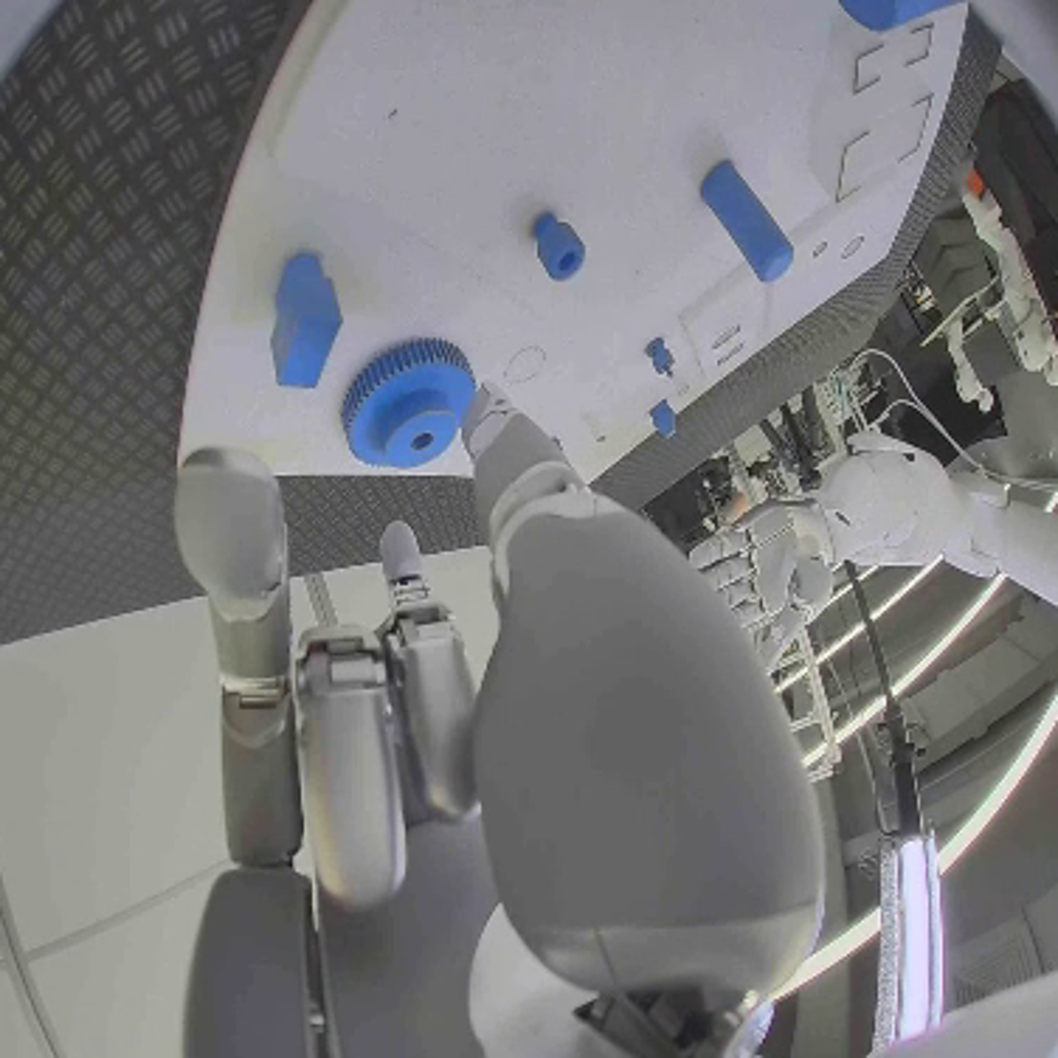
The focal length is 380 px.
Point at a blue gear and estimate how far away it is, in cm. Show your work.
Position in the image: (409, 403)
Edge pixels: (357, 455), (460, 352)
Apparent size = sqrt((460 - 357)^2 + (455 - 352)^2) = 146 px
Real size: about 5.6 cm
Distance = focal length * real size / apparent size = 380 * 5.6 / 146 = 14.6 cm
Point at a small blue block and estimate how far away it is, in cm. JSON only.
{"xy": [305, 302], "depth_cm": 7.8}
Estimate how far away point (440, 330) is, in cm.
13.7
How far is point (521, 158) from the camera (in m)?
0.081
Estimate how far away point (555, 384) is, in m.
0.214
